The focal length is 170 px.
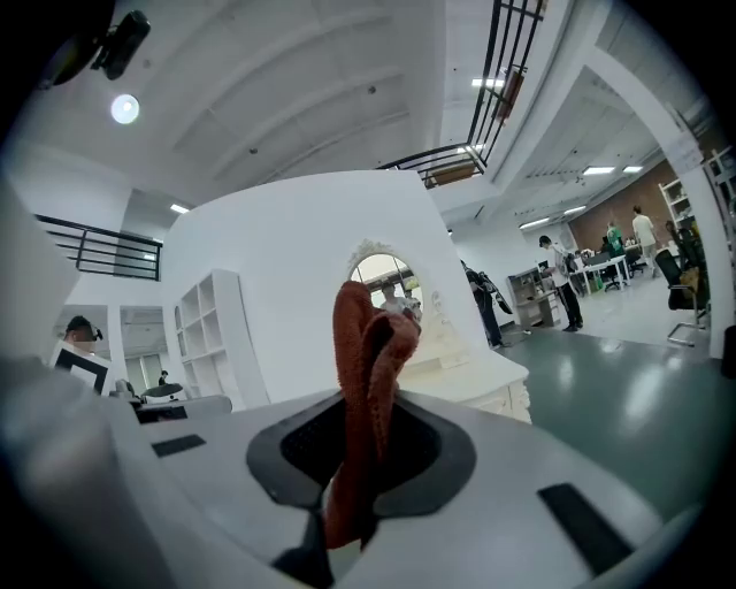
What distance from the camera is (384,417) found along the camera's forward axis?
0.081 m

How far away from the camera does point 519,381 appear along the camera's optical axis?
471mm

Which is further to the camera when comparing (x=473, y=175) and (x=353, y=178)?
(x=473, y=175)

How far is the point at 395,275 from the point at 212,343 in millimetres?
1567

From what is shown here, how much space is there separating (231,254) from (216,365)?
44.52 inches

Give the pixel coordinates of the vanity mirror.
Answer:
[390,273]

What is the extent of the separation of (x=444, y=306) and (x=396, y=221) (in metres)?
0.603

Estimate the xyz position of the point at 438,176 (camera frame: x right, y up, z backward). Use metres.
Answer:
(1.273, 2.174, -2.650)

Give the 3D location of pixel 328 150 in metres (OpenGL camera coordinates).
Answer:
(-1.042, 3.853, -3.711)

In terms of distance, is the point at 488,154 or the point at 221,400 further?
the point at 488,154

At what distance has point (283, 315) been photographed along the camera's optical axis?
46.81 inches

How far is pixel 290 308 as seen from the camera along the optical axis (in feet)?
3.851

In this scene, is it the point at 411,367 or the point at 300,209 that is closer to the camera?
the point at 411,367

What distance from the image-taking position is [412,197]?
1.056 m

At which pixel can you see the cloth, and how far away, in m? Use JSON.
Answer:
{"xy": [369, 368], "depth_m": 0.093}

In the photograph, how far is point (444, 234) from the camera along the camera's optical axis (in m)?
0.999

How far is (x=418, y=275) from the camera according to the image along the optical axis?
3.191ft

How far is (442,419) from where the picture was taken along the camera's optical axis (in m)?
0.060

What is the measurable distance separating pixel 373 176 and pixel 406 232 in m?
0.536
